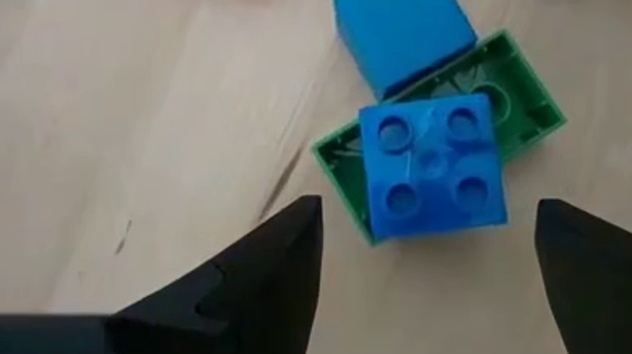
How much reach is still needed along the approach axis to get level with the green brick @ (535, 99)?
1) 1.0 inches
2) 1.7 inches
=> 2
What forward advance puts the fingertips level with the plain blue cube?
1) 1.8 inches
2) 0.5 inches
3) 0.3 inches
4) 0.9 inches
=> 1
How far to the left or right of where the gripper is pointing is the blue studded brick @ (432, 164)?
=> right: 0.2 inches
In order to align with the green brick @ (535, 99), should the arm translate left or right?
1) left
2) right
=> 2
